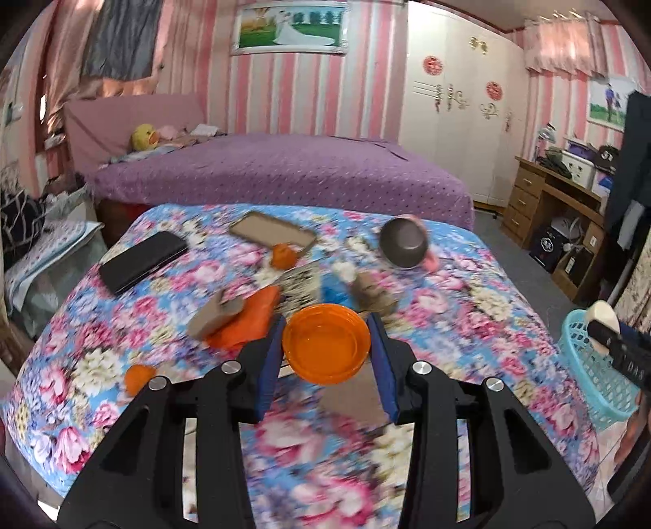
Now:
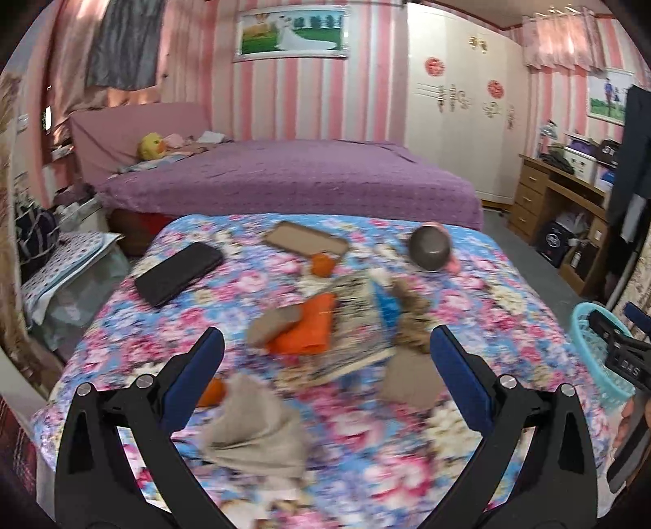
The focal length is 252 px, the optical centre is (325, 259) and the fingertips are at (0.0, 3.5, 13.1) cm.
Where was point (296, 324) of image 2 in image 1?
[236, 318]
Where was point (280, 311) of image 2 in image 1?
[224, 304]
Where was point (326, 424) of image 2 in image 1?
[256, 432]
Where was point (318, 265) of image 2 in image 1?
[277, 257]
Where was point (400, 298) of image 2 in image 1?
[357, 295]
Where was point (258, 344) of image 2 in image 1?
[199, 336]
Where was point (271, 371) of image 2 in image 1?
[209, 367]
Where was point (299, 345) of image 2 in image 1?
[235, 340]
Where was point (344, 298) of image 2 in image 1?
[289, 292]
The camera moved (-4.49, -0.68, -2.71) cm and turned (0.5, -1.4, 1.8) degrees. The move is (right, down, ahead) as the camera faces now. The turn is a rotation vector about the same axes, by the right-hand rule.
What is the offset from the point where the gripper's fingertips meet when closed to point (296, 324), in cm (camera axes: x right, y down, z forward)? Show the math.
Same point in image 1: (236, 318)
Lens distortion: too large to triangulate
Depth ≈ 24.4 cm
Right of the camera ≈ -2.9 cm
Down from the camera ≈ 6.5 cm
From the fingertips = (right, down, depth) − fingertips = (-2.9, 6.5, 24.4) − (0.0, 3.5, 13.1) = (-2.9, 3.0, 11.3) cm
If I closed now, would that point be between the fingertips? no
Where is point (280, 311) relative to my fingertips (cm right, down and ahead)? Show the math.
Same point in image 1: (224, 304)
Lens distortion: too large to triangulate
Depth ≈ 23.5 cm
Right of the camera ≈ -4.3 cm
Down from the camera ≈ 5.0 cm
From the fingertips = (right, down, depth) − fingertips = (-4.3, 5.0, 23.5) − (0.0, 3.5, 13.1) = (-4.3, 1.5, 10.4) cm
If I closed now, would that point be between the fingertips? no
